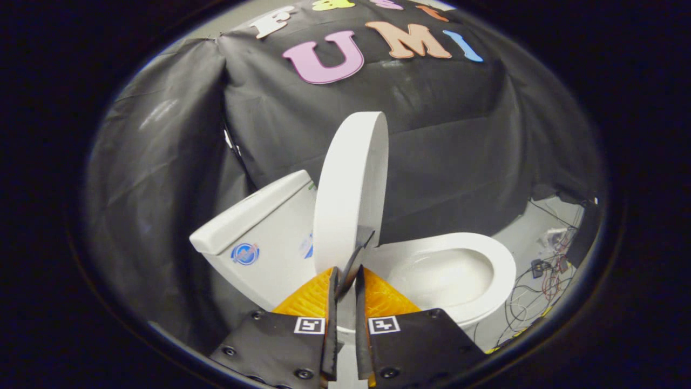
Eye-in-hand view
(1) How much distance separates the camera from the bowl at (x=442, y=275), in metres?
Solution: 0.379 m
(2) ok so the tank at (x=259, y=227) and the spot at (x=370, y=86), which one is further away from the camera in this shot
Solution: the spot at (x=370, y=86)
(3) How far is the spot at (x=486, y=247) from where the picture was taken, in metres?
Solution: 0.320 m
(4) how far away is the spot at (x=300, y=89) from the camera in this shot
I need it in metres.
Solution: 0.523 m
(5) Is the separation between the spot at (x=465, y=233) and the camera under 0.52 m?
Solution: yep
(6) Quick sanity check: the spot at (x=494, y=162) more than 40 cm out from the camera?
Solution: yep
